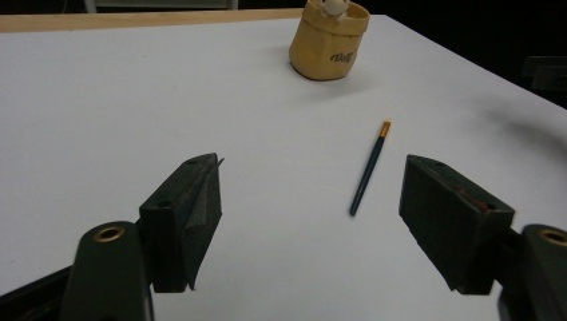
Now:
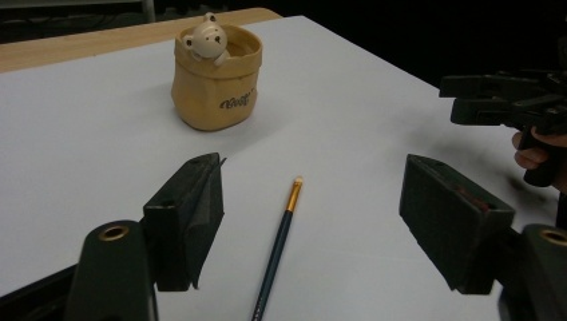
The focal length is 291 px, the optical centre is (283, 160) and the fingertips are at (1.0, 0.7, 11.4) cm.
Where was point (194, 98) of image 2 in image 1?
[312, 49]
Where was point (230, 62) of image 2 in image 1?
[347, 21]
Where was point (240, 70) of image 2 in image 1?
[352, 29]
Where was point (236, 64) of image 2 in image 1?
[350, 24]
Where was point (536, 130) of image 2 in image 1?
out of view
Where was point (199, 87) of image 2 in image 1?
[319, 40]
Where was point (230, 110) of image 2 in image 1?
[336, 63]
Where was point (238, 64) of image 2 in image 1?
[352, 24]
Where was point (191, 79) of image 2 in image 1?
[314, 33]
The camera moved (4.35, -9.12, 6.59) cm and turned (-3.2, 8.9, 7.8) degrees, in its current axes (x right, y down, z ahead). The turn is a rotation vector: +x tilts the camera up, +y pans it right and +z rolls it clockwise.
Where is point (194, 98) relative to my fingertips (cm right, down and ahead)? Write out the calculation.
Match in image 1: (312, 49)
Lens distortion: small
Without the rotation = (312, 49) rotated by (3.2, -8.9, -7.8) degrees = (250, 30)
Shift in y = 30 - 98 = -68 px
Pixels from centre = 30 - 160 = -130 px
Depth = (focal length · move down - pixels from centre · move ahead) / shift = (291 · (-9.12) - (-130) · 6.59) / (-68) = (-2653.92 - (-856.7)) / (-68) = -1797.22 / (-68) = 26.4 cm
Right of the camera = (x - centre x) · depth / focal length = (194 - 283) · 26.4 / 291 = -8.1 cm
Down from the camera = (y - centre y) · depth / focal length = (98 - 160) · 26.4 / 291 = -5.6 cm
From the fingertips = (right, down, depth) - fingertips = (-8.1, -5.6, 26.4) - (1.0, 0.7, 11.4) = (-9.1, -6.3, 15.0) cm
Between the fingers? no
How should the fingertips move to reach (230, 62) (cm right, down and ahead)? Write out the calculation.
Match in image 1: (347, 21)
Lens distortion: small
Without the rotation = (347, 21) rotated by (3.2, -8.9, -7.8) degrees = (281, -1)
Shift in y = -1 - 62 = -63 px
Pixels from centre = -1 - 160 = -161 px
Depth = (focal length · move down - pixels from centre · move ahead) / shift = (291 · (-9.12) - (-161) · 6.59) / (-63) = (-2653.92 - (-1060.99)) / (-63) = -1592.93 / (-63) = 25.3 cm
Right of the camera = (x - centre x) · depth / focal length = (230 - 283) · 25.3 / 291 = -4.6 cm
Down from the camera = (y - centre y) · depth / focal length = (62 - 160) · 25.3 / 291 = -8.5 cm
From the fingertips = (right, down, depth) - fingertips = (-4.6, -8.5, 25.3) - (1.0, 0.7, 11.4) = (-5.6, -9.2, 13.9) cm
Between the fingers? no
